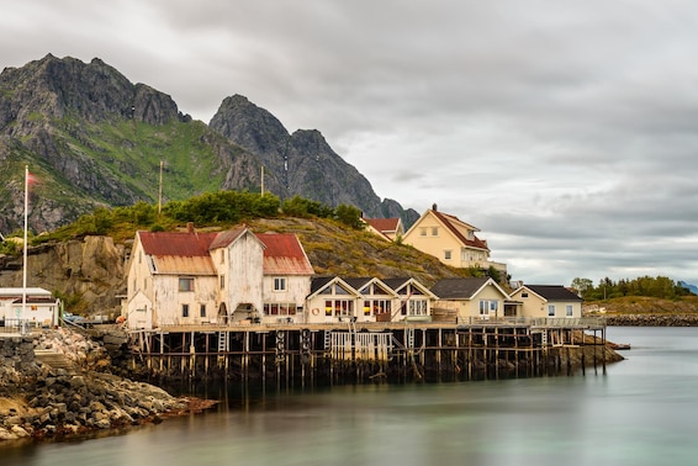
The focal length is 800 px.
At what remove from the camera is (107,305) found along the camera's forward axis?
78.6 m

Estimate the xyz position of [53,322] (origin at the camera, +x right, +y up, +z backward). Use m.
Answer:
(-22.28, -6.75, -60.51)

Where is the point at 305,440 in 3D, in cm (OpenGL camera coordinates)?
(-211, -1003, -3867)

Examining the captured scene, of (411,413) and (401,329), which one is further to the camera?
(401,329)

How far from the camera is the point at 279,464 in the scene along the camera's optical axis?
34.0m

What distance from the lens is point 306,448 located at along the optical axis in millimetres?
37111

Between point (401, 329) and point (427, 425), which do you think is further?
point (401, 329)

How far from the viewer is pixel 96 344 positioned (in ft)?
194

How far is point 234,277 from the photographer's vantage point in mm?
62537

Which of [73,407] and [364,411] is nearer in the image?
[73,407]

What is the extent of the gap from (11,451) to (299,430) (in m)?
13.9

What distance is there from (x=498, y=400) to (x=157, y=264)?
27.8 metres

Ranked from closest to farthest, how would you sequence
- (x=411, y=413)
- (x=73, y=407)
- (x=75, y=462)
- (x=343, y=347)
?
(x=75, y=462) < (x=73, y=407) < (x=411, y=413) < (x=343, y=347)

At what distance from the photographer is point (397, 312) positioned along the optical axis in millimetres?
67824

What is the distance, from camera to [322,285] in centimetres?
6609

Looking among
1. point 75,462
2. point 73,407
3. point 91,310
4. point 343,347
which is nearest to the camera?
point 75,462

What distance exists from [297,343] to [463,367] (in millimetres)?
14678

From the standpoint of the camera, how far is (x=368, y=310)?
67.0 m

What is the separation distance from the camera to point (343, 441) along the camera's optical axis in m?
38.9

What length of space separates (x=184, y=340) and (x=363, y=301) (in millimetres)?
15699

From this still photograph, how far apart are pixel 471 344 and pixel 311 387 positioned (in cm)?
1877

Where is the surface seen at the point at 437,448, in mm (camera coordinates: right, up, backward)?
(4183, -10215, -38015)

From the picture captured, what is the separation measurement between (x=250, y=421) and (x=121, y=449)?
9544 mm
